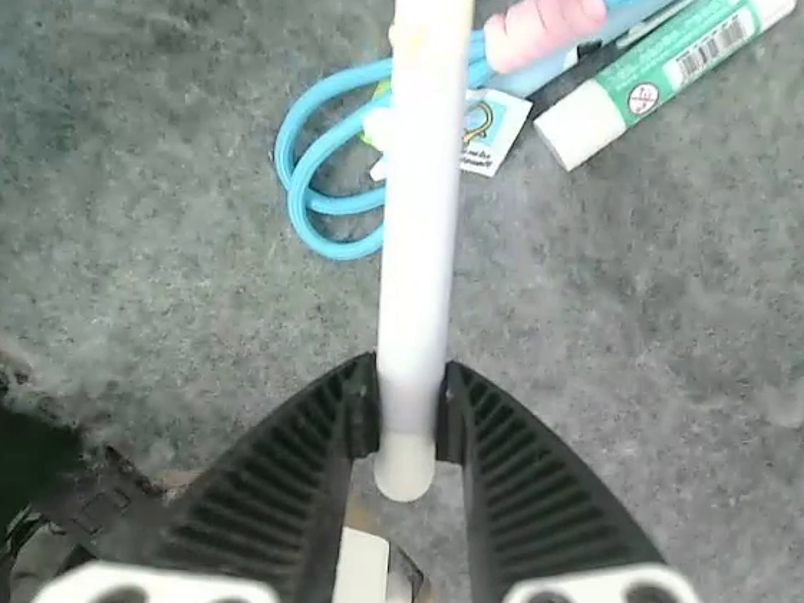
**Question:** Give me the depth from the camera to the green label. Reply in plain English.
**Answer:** The estimated depth of the green label from the camera is 8 inches.

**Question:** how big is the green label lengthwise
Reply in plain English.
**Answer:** Taking its longest dimension, the green label measures about 2 inches.

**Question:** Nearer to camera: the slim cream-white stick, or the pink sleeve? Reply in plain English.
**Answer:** Out of the slim cream-white stick and the pink sleeve, closest to the camera is the slim cream-white stick.

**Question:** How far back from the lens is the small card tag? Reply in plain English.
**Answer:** The z-distance from the camera to the small card tag is 8 inches.

